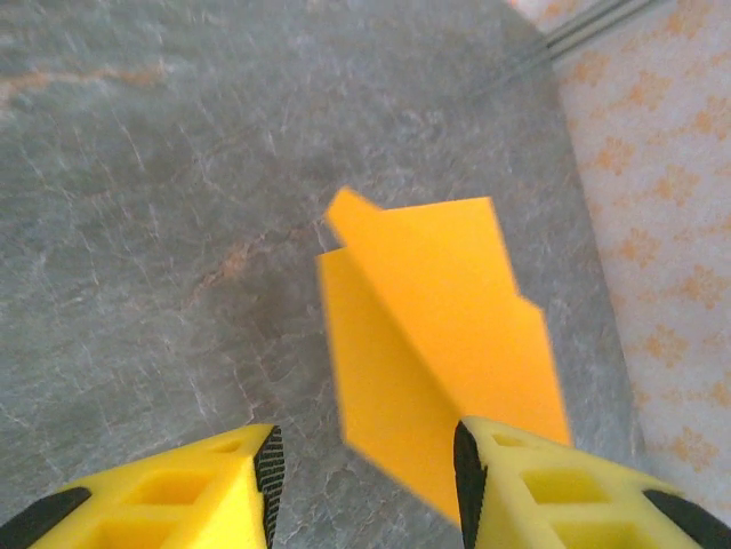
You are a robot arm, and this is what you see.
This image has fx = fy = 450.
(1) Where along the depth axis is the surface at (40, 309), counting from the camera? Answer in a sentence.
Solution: The surface at (40, 309) has a depth from the camera of 0.168 m.
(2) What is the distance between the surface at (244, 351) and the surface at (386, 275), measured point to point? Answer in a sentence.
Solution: The actual distance between the surface at (244, 351) and the surface at (386, 275) is close to 0.084 m.
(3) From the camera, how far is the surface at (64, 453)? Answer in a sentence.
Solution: The depth of the surface at (64, 453) is 0.164 m.
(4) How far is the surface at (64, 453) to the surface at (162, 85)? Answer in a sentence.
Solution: The Euclidean distance from the surface at (64, 453) to the surface at (162, 85) measures 0.171 m.
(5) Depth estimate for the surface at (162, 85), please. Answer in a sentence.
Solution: The z-distance from the camera to the surface at (162, 85) is 0.222 m.
